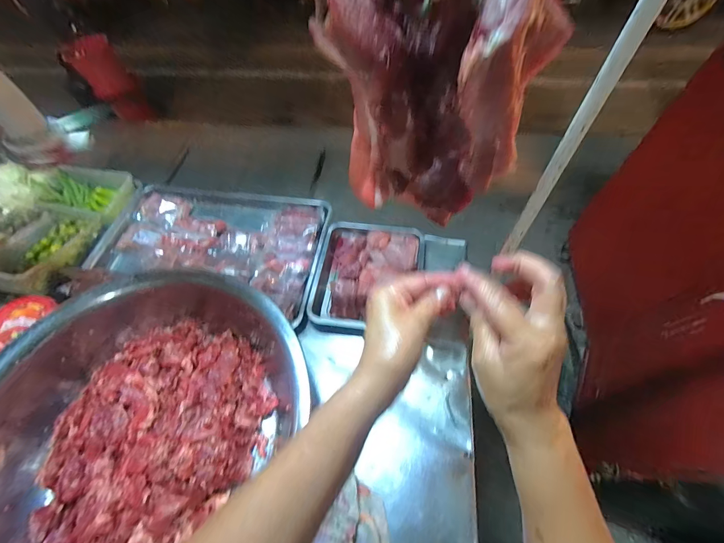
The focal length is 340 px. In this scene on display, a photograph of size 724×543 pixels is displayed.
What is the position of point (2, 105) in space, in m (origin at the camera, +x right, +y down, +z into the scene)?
(-0.507, -0.235, 0.475)

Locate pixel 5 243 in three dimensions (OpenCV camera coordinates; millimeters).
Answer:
(-861, -68, 813)

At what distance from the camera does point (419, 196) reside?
518mm

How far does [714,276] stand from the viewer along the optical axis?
0.85 meters

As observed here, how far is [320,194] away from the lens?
215.7 cm

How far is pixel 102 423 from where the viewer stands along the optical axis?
59.4 centimetres

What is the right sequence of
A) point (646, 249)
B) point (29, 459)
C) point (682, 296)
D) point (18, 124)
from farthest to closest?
point (646, 249) → point (682, 296) → point (29, 459) → point (18, 124)

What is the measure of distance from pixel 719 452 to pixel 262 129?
2.46 metres

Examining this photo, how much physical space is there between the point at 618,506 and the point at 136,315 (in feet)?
5.34

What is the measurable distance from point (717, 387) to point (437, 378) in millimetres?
671

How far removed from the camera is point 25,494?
2.075 ft

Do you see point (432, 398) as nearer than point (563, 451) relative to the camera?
No

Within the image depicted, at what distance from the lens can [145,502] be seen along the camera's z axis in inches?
21.16

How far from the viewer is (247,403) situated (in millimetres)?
654

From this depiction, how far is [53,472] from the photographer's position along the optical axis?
57.0cm

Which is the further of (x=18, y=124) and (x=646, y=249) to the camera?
(x=646, y=249)

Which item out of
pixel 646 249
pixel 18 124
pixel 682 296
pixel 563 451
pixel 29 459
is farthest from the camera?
pixel 646 249

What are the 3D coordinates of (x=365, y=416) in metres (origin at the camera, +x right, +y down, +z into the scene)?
(0.003, 0.117, 0.272)

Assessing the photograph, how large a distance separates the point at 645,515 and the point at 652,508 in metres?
0.05

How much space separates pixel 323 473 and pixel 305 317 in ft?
1.68

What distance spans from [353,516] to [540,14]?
0.71 meters

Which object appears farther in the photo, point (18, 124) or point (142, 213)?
point (142, 213)

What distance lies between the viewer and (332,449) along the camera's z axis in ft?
0.88
